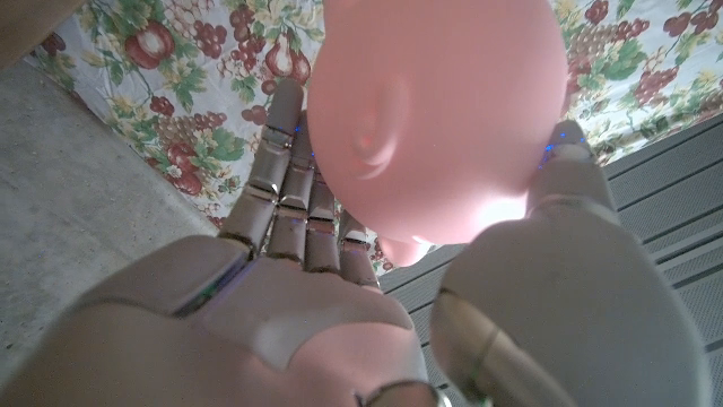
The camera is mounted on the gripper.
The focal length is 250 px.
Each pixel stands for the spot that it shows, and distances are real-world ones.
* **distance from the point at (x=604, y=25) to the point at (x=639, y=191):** 1.214 meters
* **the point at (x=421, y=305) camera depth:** 1.515 meters
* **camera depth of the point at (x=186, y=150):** 0.597 meters
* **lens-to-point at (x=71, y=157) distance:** 0.499 meters
